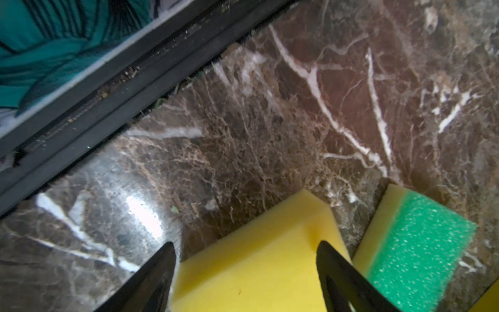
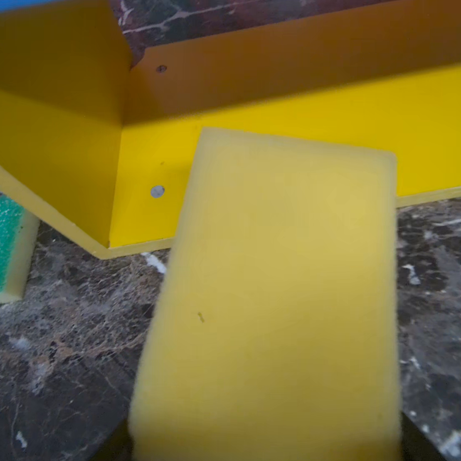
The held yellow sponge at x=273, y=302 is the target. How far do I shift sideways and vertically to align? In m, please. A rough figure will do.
Right: 0.00 meters / up: 0.04 meters
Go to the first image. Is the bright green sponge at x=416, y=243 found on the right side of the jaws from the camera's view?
Yes
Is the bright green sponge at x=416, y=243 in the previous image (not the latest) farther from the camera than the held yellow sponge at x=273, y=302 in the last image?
Yes
